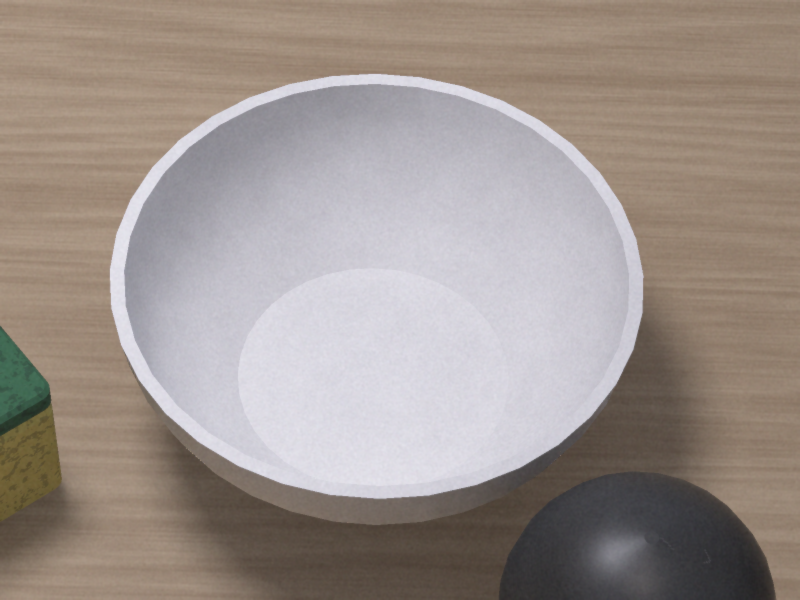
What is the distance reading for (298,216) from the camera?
59.1 cm

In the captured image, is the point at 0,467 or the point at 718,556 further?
the point at 0,467

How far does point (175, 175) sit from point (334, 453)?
0.070 meters

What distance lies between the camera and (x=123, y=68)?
0.636 metres

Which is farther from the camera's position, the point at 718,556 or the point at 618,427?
the point at 618,427

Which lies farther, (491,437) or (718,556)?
(491,437)

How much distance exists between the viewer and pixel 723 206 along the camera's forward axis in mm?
616

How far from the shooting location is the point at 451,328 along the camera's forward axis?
0.586 metres

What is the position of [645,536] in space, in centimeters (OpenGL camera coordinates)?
(4.7, -4.5, -49.4)

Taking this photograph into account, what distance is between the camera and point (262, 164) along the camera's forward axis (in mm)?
584

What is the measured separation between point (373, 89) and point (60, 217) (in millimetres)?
84

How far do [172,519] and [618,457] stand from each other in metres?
0.099

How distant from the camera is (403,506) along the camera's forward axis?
51.8 centimetres

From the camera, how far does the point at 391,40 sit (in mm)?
644

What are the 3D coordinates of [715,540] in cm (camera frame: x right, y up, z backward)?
(6.1, -4.6, -49.7)

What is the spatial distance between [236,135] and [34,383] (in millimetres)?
79

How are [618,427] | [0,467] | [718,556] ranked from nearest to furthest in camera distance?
[718,556] < [0,467] < [618,427]

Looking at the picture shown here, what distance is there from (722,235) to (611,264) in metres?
0.058

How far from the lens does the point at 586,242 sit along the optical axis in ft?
1.871

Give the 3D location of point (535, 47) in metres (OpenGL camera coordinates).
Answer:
(0.034, 0.063, -0.644)

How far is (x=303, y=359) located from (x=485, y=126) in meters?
0.067

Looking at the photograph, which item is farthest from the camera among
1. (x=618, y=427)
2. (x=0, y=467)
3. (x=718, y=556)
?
(x=618, y=427)

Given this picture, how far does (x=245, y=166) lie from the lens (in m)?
0.582
